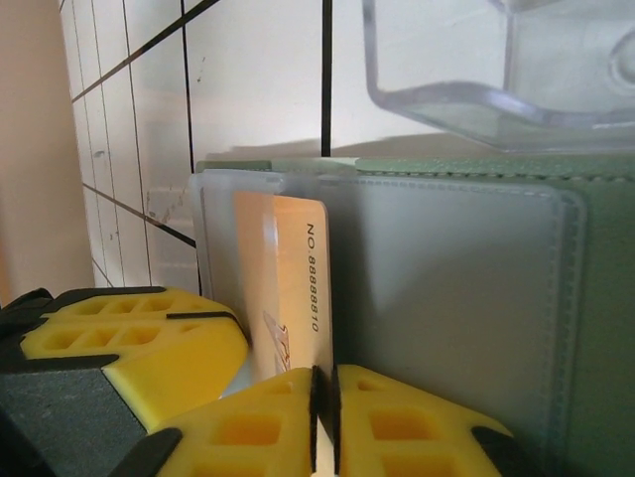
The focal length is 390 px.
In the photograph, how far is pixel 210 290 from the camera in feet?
0.56

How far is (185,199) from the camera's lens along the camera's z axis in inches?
7.69

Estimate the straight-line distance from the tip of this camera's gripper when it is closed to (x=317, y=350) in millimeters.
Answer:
9

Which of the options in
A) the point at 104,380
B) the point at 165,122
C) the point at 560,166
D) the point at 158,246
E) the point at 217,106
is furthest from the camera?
the point at 158,246

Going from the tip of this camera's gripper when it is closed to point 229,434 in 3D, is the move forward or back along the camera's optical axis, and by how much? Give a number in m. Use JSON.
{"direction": "back", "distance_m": 0.023}

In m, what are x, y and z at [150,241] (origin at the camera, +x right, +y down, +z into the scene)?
(-0.113, -0.001, 0.264)

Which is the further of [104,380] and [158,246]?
[158,246]

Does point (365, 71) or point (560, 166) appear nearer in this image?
point (560, 166)

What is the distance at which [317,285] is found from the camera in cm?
8.9

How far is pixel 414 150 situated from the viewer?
80mm

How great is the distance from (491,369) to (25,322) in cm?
13.8

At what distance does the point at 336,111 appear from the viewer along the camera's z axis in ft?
0.32

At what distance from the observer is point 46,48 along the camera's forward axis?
1.614ft

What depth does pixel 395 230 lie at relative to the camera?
0.08 m

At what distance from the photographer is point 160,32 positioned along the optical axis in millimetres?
192

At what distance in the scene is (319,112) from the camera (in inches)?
4.02

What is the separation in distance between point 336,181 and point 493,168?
0.04m

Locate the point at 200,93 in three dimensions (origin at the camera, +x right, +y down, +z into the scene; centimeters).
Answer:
(-4.8, -6.2, 16.2)

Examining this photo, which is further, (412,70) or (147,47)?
(147,47)

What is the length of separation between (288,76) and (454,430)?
0.10 meters

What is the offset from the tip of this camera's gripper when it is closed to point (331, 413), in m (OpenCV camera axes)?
(0.001, 0.005, -0.004)

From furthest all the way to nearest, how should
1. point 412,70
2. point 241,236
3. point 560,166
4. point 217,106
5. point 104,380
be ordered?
point 217,106, point 241,236, point 104,380, point 412,70, point 560,166

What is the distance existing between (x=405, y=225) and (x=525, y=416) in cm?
3.8

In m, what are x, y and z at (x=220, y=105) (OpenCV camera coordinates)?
(-0.037, -0.052, 0.149)

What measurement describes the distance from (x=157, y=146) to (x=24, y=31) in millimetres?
428

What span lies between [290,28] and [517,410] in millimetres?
105

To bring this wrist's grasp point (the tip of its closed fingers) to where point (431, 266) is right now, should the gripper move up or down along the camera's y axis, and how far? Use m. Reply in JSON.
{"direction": "up", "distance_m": 0.030}
